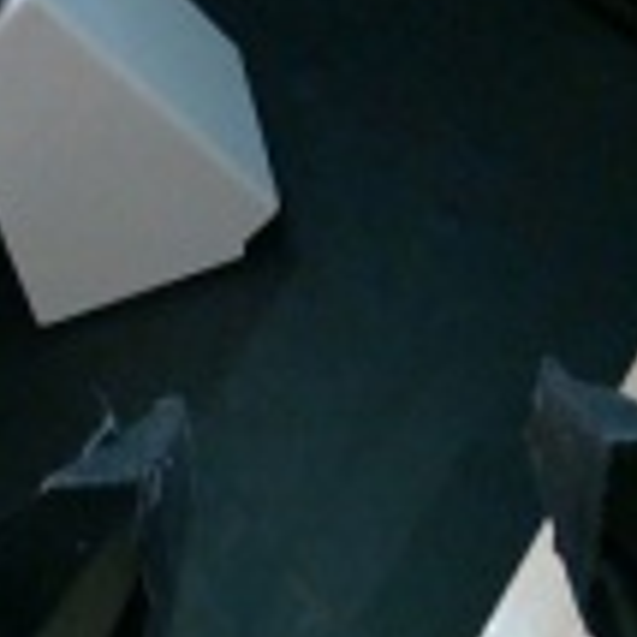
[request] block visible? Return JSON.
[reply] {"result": true}
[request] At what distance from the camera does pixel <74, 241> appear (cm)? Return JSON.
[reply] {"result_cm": 32.5}
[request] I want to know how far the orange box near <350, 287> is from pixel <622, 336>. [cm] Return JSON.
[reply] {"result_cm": null}
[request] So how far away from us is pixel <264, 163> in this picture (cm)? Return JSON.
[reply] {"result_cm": 35.4}
